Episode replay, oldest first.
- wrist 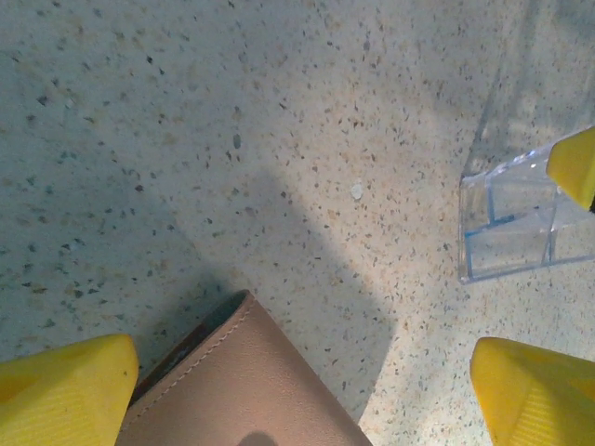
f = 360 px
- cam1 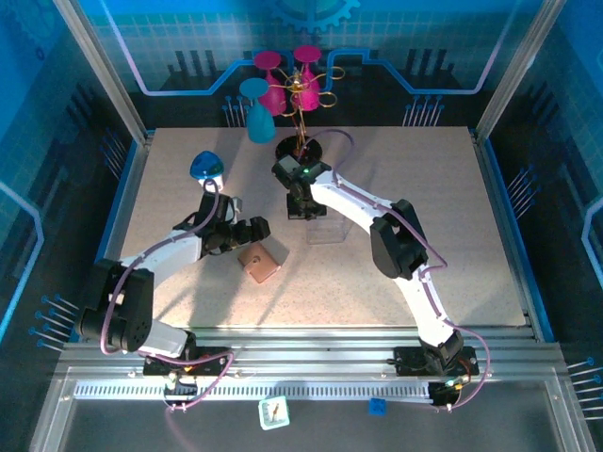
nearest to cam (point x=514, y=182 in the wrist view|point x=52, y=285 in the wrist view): point x=52, y=285 in the wrist view
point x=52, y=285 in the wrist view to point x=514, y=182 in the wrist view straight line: 25 centimetres
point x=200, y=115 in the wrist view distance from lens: 14 centimetres
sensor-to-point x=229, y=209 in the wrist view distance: 14 centimetres
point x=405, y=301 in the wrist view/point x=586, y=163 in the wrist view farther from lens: point x=405, y=301 in the wrist view
